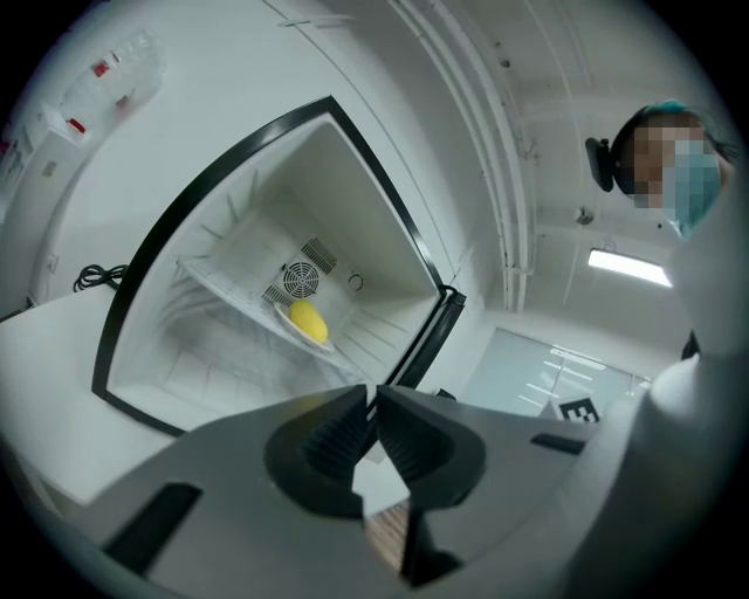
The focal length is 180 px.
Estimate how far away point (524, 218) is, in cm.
126.4
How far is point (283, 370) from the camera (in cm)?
39.6
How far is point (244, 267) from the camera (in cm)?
29.9
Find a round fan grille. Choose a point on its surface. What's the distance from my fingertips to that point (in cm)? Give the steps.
Where the fingertips would meet: at (386, 380), depth ≈ 11.0 cm
Round fan grille: at (300, 277), depth ≈ 36.9 cm
Forward = object depth - fingertip depth = 36.9 - 11.0 = 25.9 cm
Right of the fingertips ≈ -17.0 cm
Down from the fingertips ≈ -10.1 cm
Distance = √(forward² + right² + down²) = √(25.9² + (-17.0)² + (-10.1)²) = 32.6 cm
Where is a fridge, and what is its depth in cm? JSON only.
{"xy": [297, 213], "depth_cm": 33.8}
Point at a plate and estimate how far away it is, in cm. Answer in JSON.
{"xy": [302, 336], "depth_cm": 24.2}
